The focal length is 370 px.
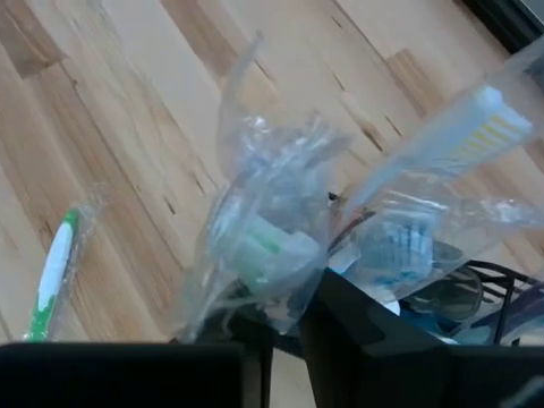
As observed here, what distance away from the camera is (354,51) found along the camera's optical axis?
0.314 meters

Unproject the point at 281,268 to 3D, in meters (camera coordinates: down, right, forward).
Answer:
(0.014, 0.002, 0.082)

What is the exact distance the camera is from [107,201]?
268mm

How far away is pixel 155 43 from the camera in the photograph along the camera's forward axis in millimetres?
302

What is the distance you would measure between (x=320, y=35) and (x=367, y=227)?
0.245 metres

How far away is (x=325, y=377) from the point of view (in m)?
0.077

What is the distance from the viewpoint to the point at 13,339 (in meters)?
0.240

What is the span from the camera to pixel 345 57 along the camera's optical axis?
0.312 m

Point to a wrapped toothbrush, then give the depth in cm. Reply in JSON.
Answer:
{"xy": [268, 245], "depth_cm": 8.3}

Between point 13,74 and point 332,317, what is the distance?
0.336 metres

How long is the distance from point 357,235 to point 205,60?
23.6 cm

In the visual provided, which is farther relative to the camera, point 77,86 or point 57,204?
point 77,86

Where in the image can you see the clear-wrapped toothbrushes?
(432, 135)

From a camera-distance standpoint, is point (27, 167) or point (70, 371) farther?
point (27, 167)

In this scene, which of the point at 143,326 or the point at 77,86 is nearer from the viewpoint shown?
the point at 143,326

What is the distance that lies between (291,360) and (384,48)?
0.855 feet

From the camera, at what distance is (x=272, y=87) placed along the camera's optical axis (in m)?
0.300

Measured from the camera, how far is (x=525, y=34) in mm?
310

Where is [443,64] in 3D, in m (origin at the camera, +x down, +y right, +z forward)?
(-0.118, 0.144, 0.317)
